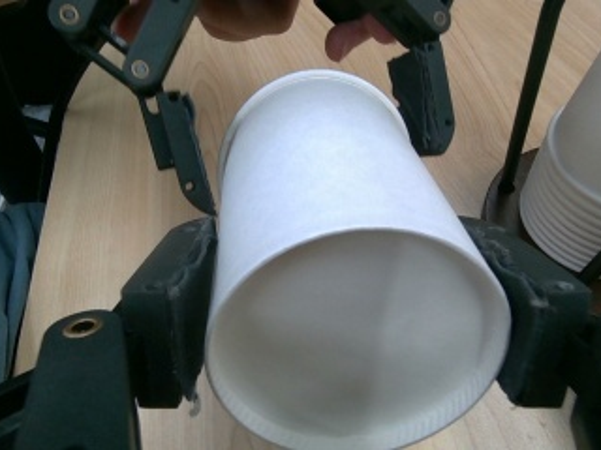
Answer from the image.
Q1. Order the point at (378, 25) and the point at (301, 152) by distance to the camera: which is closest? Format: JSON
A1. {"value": "point at (301, 152)"}

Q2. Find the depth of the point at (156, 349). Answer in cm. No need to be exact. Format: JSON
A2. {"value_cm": 7}

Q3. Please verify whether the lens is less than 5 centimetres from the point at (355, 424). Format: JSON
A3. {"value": false}

